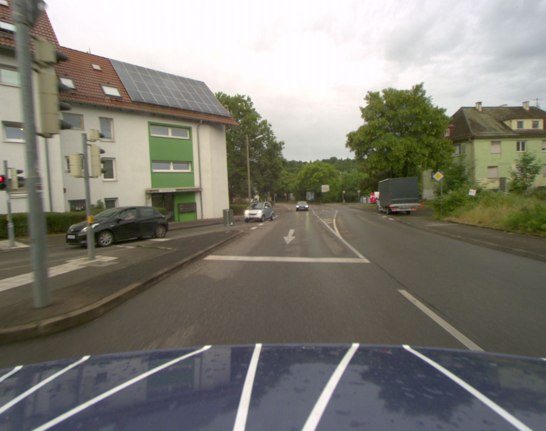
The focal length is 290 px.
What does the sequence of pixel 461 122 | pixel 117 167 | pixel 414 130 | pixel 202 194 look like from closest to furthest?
1. pixel 117 167
2. pixel 202 194
3. pixel 414 130
4. pixel 461 122

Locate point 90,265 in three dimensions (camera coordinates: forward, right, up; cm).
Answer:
(726, -476, -128)

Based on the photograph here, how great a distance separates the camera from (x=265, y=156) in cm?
4032

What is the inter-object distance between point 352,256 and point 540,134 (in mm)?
40103

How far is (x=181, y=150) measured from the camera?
73.9ft

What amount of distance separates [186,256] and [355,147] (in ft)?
92.4

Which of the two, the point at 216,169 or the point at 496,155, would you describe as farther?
the point at 496,155

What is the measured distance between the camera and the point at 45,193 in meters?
14.1

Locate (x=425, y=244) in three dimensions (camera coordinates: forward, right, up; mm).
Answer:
(10453, 5277, -994)

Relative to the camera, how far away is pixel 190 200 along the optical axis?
2340 cm

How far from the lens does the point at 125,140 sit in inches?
766

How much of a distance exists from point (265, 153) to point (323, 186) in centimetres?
3652

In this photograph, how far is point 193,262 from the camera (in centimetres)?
708

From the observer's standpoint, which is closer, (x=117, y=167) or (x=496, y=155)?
(x=117, y=167)

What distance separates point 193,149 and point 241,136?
15946 millimetres

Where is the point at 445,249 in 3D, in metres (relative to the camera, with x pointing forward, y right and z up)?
(9.45, 5.40, -1.05)

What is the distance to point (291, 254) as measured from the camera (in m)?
8.63

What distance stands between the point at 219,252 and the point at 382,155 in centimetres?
2701

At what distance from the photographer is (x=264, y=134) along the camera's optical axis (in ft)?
132

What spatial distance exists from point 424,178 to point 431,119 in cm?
1427

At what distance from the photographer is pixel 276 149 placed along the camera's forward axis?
42.0 meters

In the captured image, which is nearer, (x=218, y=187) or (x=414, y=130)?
(x=218, y=187)

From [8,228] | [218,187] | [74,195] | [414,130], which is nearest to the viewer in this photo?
[8,228]
